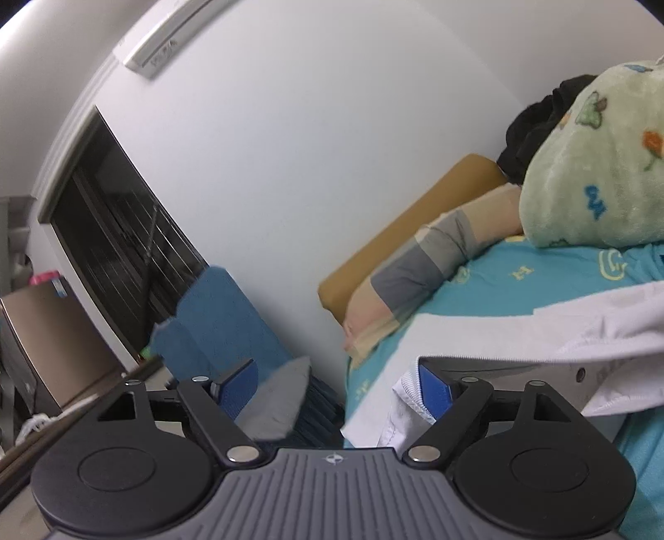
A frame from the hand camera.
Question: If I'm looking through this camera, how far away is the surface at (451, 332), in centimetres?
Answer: approx. 52.7 centimetres

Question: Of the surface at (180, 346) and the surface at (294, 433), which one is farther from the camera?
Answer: the surface at (180, 346)

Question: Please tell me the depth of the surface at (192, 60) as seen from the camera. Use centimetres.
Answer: approx. 108.3 centimetres

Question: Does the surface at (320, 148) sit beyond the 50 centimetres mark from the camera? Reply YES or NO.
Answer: YES

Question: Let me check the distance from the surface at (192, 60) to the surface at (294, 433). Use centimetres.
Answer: approx. 166.4 centimetres

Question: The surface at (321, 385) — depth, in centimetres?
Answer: approx. 111.5 centimetres

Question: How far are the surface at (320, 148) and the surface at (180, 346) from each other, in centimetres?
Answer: approx. 106.1 centimetres

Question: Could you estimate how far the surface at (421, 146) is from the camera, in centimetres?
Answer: approx. 108.1 centimetres

